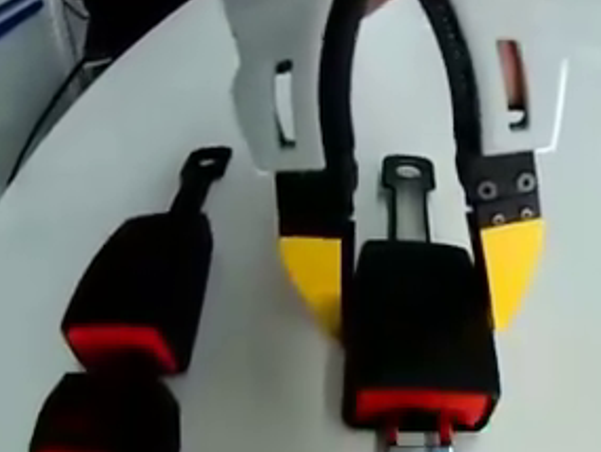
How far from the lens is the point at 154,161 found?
0.284m

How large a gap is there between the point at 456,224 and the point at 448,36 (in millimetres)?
114

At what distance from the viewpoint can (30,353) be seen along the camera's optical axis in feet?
0.594

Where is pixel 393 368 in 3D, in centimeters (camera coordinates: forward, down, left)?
(12.9, 4.3, -2.8)

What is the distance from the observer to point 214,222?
0.231 metres

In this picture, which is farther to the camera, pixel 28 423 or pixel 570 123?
pixel 570 123

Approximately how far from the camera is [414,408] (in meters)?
0.126

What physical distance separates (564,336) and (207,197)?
0.636 ft

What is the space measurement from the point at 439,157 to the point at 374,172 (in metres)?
0.044

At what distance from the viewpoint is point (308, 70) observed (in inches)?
5.08

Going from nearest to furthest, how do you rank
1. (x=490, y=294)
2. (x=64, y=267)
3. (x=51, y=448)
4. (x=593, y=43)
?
1. (x=51, y=448)
2. (x=490, y=294)
3. (x=64, y=267)
4. (x=593, y=43)

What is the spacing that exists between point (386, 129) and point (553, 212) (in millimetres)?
120

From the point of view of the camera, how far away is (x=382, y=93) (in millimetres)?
330

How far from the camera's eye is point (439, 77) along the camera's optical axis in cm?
35.6

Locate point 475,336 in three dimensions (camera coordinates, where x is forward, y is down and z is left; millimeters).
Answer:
(134, 35, -57)

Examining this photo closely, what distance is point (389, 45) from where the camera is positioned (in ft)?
1.375

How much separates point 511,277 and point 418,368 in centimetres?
4.7

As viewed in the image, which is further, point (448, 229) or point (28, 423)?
point (448, 229)

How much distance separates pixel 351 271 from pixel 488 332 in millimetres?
52

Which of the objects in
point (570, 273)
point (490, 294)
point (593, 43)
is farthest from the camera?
point (593, 43)

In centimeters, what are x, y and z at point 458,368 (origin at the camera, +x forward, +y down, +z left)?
(12.6, 4.3, -4.8)

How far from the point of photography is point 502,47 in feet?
0.375

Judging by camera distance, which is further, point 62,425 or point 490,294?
point 490,294
